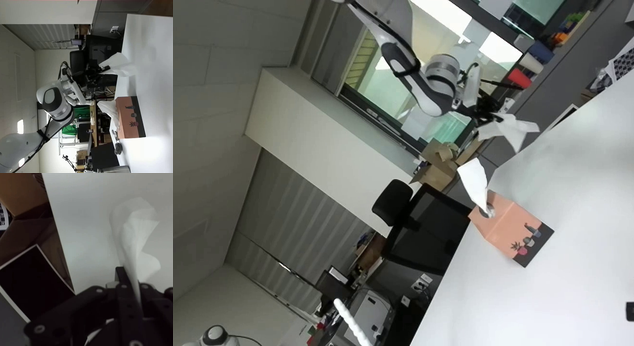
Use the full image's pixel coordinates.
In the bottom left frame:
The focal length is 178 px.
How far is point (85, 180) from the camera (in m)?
0.353
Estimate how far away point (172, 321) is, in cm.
8.5
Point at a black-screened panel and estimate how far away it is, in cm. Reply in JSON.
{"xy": [32, 282], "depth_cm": 122.8}
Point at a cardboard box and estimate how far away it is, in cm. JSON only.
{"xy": [15, 193], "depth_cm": 78.6}
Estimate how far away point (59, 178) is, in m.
0.368
